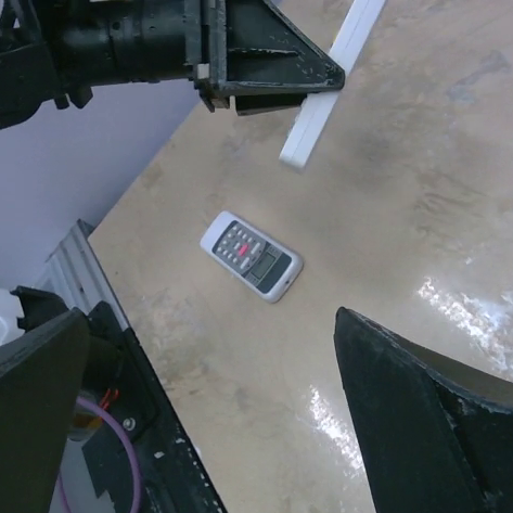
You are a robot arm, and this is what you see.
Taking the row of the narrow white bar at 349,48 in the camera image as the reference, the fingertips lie below it.
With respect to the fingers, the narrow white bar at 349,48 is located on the right.
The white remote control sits 11.5 inches from the gripper's fingertips.
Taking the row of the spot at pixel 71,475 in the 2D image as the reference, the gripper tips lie above it.
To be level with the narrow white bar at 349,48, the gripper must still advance 8.0 inches.
